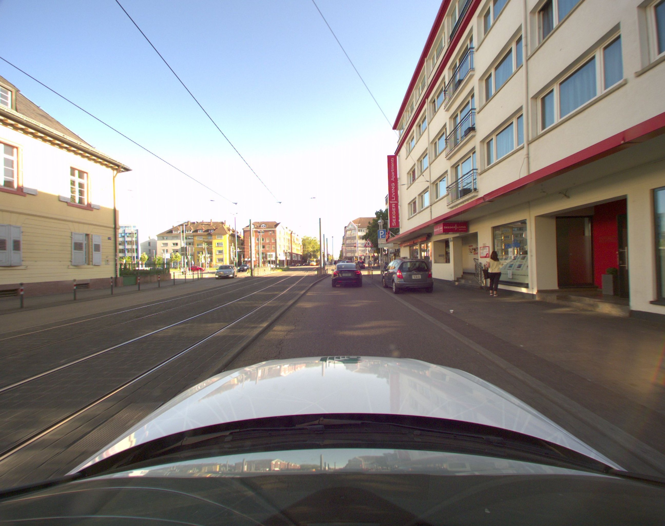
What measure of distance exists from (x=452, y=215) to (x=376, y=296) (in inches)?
226

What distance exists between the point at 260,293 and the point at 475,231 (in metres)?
10.8

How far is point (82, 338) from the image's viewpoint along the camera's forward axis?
5.13m

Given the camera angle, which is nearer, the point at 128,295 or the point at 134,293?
the point at 128,295

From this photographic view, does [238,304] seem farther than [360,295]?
No

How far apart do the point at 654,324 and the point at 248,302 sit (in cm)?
1074

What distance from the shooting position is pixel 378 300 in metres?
9.68

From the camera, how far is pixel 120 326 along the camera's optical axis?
19.9 feet

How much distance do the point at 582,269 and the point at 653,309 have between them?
4073mm

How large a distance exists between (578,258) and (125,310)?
15970 millimetres

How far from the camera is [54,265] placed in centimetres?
1441

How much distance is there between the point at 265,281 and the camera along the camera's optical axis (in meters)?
20.2

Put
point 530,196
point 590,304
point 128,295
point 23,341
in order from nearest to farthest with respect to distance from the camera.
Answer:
point 23,341
point 590,304
point 530,196
point 128,295

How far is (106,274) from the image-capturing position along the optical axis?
17559 millimetres

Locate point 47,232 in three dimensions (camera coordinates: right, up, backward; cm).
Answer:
(-1636, 161, -1406)

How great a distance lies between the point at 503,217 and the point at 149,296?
17.5m

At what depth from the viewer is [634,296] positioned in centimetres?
560

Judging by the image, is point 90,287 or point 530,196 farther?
point 90,287

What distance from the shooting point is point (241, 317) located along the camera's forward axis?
274 inches

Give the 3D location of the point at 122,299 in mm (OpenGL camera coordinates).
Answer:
(-10898, -1887, -12649)

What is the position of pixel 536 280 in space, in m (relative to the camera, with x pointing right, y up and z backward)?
(6.74, -0.65, -8.42)

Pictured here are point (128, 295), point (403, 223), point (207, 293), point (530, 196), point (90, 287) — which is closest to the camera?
point (530, 196)

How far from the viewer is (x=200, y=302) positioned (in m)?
10.0
